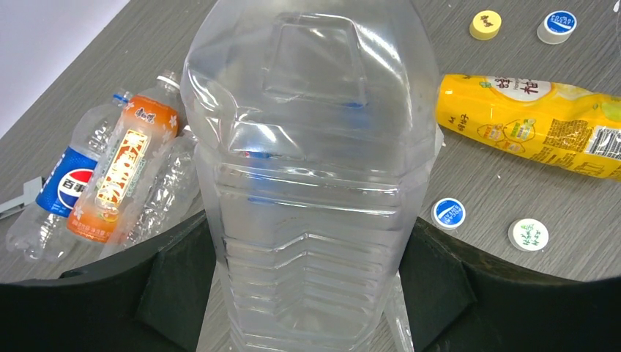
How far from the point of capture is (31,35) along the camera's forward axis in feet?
1.497

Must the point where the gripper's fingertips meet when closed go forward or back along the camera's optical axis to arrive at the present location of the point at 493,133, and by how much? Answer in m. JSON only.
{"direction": "forward", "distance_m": 0.134}

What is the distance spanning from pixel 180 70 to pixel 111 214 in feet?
0.702

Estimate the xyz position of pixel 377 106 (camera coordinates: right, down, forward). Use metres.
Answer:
(0.017, -0.018, 0.082)

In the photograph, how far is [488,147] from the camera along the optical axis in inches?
12.78

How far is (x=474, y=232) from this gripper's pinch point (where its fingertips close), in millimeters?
231

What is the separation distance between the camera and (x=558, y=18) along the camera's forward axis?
0.326 meters

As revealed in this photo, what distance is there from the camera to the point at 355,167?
0.287ft

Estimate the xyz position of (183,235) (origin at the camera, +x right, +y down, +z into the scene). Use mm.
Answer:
(-43, 20, 108)

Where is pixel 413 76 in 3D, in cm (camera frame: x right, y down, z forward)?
(2.7, -2.6, 8.3)

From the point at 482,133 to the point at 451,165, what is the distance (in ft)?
0.163

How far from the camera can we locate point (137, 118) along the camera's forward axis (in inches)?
14.03

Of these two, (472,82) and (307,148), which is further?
(472,82)

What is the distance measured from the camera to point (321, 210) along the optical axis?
9.6cm

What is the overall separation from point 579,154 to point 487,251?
0.113 meters

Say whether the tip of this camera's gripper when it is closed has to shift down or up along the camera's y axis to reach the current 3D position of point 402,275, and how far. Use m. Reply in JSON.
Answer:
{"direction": "down", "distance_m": 0.022}

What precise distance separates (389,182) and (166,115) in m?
0.349

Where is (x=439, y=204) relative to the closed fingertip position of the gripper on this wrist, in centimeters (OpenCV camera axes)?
(13.0, 0.8, 16.0)

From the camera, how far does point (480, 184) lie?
0.318 m

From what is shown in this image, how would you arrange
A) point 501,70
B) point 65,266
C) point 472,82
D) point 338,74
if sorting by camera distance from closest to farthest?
point 338,74 → point 472,82 → point 501,70 → point 65,266

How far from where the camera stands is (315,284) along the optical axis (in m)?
0.119

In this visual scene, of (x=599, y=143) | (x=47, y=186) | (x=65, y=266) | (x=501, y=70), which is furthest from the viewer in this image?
(x=65, y=266)

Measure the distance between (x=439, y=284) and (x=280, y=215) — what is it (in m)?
0.052

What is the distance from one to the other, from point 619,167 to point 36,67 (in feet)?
2.389

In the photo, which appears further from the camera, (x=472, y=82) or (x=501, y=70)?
(x=501, y=70)

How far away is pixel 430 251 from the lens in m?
0.101

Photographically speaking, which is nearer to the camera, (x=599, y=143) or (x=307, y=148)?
(x=307, y=148)
